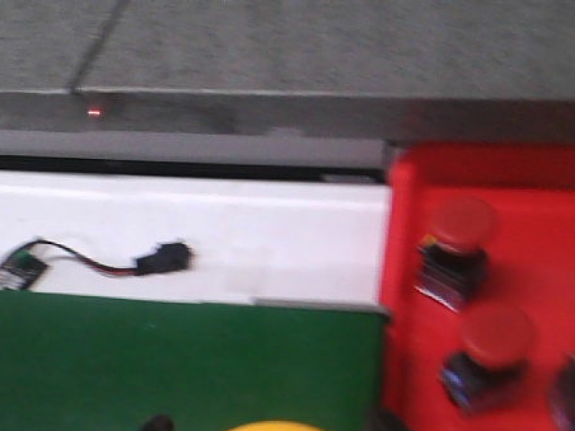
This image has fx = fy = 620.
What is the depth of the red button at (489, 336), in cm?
30.1
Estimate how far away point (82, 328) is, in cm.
36.3
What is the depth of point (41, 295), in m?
0.379
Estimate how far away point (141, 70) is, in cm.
44.6
